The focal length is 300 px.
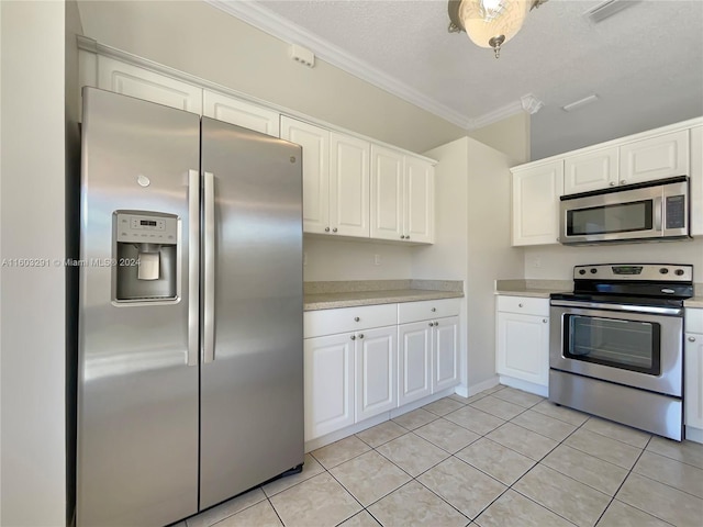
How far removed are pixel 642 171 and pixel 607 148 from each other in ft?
1.05

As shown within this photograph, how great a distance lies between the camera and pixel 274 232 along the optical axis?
1541 millimetres

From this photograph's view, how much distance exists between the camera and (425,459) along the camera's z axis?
179cm

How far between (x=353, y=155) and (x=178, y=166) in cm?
133

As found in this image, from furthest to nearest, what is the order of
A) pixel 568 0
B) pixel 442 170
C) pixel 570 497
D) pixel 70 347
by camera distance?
pixel 442 170 → pixel 568 0 → pixel 570 497 → pixel 70 347

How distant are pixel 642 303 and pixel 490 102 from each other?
7.99 ft

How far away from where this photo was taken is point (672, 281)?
2.41m

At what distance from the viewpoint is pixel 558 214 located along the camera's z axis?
2.80 m

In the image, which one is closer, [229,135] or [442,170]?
[229,135]

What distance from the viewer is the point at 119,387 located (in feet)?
3.80

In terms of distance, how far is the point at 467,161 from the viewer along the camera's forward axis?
2.65 meters

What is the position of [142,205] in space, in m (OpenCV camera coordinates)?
(-0.85, -0.23, 1.21)

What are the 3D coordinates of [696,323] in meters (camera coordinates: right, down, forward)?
(2.24, 0.39, 1.93)

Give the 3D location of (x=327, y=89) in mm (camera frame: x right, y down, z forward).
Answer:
(-206, -1517, 2598)

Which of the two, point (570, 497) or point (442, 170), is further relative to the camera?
point (442, 170)

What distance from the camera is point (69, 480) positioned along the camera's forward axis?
3.88 feet

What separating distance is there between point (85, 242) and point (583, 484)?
2596mm

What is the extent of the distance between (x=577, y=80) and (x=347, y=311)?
3.15 metres

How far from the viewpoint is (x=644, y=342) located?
2107mm

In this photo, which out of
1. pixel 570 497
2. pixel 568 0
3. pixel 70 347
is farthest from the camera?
pixel 568 0

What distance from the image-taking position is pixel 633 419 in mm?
2094

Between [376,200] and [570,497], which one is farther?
[376,200]

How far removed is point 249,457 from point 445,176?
104 inches
